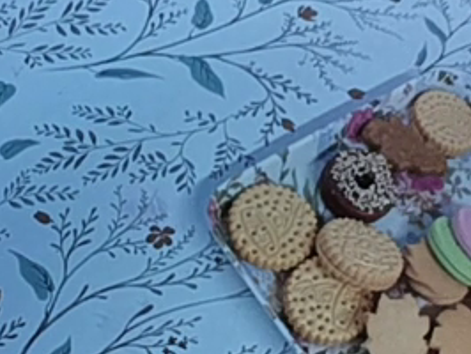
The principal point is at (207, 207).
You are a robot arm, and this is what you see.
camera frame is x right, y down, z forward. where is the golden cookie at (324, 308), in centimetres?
[5.8, 5.0, 29.5]
